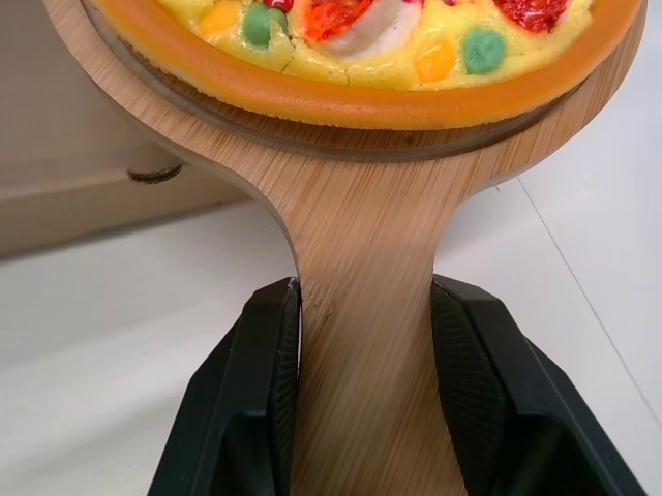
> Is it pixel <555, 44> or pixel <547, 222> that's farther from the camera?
pixel <547, 222>
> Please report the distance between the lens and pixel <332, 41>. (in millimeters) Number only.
92
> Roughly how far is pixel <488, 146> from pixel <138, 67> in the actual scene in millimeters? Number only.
93
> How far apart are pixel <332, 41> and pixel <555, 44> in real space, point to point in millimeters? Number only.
59
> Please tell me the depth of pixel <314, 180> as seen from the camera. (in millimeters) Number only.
101
